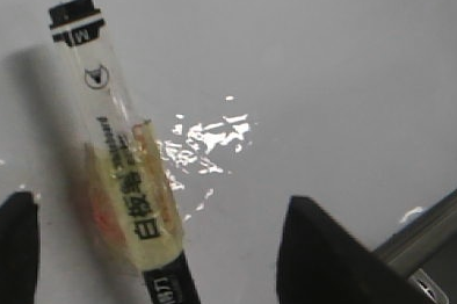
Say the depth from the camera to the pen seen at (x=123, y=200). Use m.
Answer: 0.156 meters.
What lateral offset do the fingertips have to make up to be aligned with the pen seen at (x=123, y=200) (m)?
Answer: Left: 0.010 meters.
